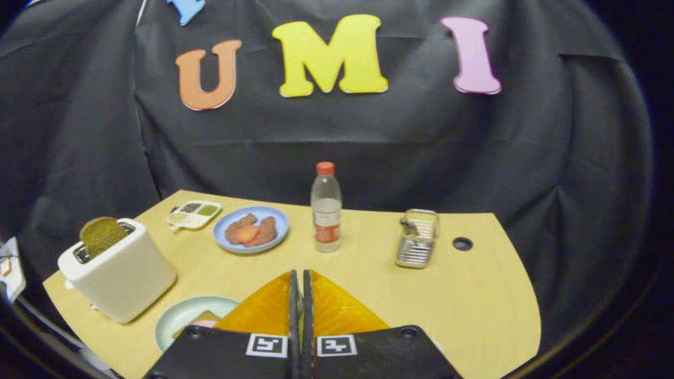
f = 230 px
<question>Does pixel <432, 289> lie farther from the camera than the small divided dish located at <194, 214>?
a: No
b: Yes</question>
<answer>a</answer>
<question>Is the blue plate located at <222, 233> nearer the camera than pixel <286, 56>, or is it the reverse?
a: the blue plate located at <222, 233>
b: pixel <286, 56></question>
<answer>a</answer>
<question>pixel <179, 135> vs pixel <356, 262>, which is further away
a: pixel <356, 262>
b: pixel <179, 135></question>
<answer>b</answer>
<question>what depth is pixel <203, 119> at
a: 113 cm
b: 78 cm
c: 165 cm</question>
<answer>b</answer>
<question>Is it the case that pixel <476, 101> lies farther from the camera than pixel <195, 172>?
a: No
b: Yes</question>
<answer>a</answer>
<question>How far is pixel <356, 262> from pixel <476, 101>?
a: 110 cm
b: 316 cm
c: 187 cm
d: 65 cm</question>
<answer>d</answer>
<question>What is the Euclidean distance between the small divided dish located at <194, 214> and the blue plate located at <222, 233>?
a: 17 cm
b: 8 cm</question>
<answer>a</answer>
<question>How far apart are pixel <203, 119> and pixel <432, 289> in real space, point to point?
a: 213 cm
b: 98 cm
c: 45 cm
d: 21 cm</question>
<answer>b</answer>
